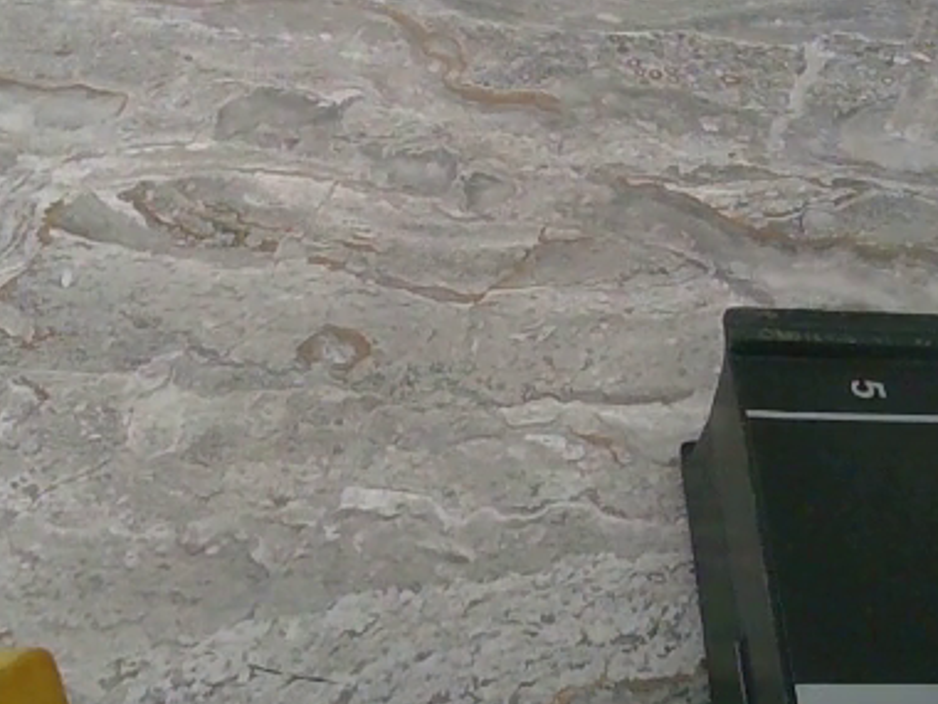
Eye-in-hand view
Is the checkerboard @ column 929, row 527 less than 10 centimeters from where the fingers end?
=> Yes.
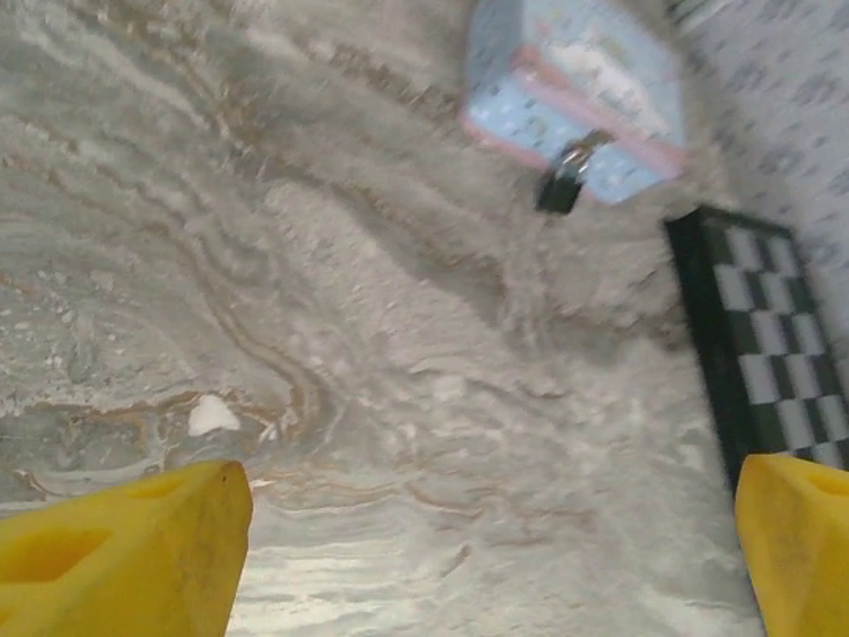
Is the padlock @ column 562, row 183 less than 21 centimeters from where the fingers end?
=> No.
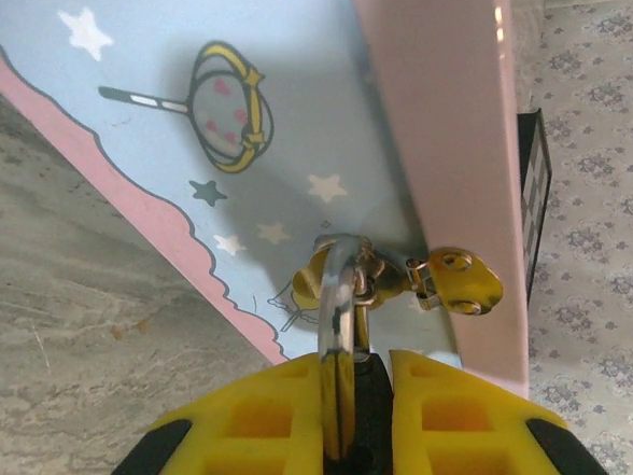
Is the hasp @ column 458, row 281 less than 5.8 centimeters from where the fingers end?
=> Yes.
